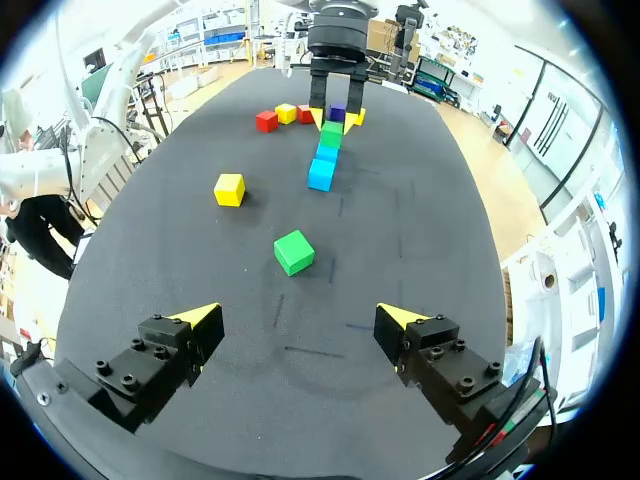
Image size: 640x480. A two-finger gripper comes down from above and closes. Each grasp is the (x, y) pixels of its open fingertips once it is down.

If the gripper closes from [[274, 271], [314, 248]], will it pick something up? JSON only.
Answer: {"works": true}

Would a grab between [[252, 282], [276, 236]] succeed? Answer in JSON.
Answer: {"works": false, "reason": "slips"}

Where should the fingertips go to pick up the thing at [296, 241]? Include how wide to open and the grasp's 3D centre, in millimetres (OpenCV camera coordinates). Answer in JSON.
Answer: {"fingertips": [[272, 269], [313, 245]], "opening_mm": 53, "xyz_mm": [-13, 26, 225]}

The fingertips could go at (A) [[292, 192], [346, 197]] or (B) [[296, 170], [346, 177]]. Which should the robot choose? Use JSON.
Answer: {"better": "B", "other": "slips"}

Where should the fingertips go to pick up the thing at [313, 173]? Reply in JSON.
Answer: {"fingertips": [[302, 175], [338, 183]]}

